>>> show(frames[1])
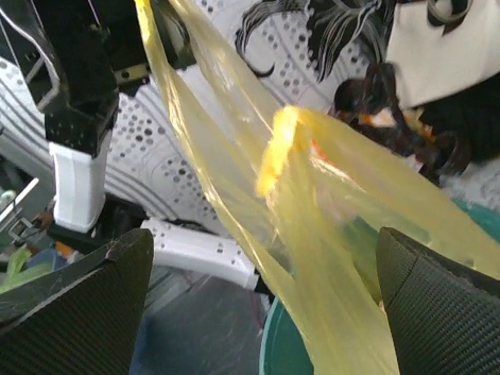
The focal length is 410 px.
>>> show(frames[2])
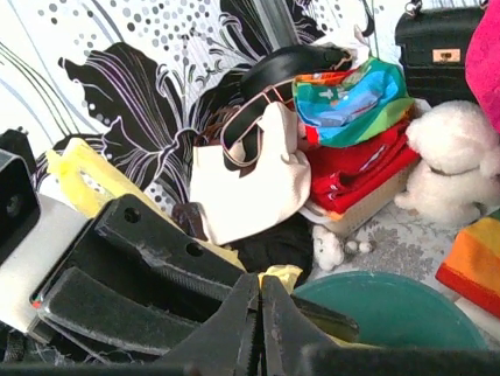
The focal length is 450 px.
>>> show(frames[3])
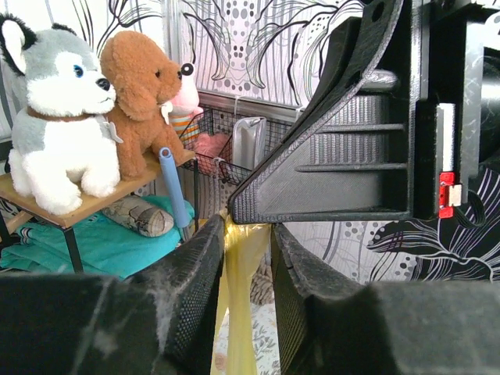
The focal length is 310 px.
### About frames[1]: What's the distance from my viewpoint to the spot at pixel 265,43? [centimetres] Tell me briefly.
Roughly 81.4 cm from the viewpoint.

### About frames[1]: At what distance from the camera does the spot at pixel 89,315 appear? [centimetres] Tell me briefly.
9.8 cm, roughly.

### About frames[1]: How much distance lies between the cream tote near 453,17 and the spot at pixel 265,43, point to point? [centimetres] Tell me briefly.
Straight line: 34.9 cm.

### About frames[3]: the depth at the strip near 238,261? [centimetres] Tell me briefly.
The depth is 13.9 cm.

